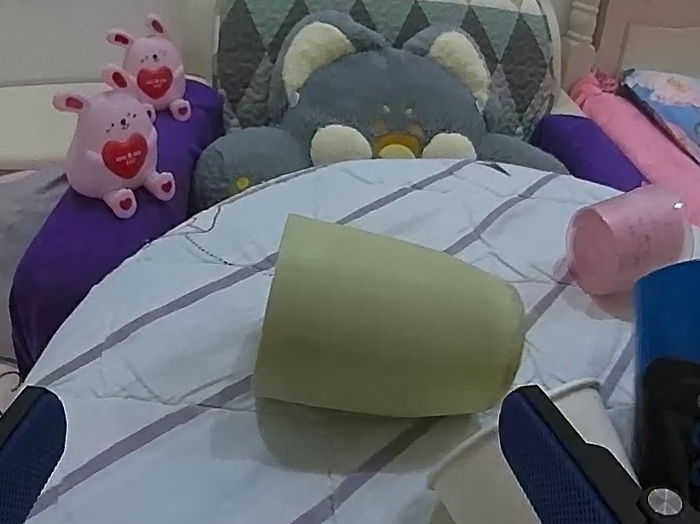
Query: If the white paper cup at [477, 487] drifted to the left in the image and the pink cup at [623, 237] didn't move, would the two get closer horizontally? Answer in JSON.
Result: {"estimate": "no"}
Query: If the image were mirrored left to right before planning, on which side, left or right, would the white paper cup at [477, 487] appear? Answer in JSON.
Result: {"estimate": "left"}
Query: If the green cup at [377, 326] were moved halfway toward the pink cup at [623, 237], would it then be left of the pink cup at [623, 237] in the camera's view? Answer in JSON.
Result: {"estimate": "yes"}
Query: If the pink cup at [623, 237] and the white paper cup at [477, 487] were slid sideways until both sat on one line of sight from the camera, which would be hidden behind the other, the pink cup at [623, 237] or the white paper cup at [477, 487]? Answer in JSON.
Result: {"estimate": "the pink cup"}
